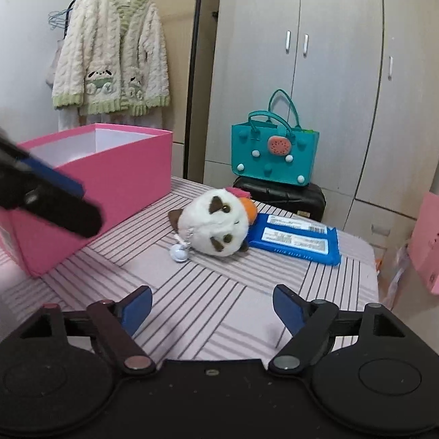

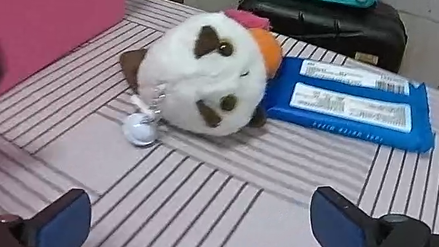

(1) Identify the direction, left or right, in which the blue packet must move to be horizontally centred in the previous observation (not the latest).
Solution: left
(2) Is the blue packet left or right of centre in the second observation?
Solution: right
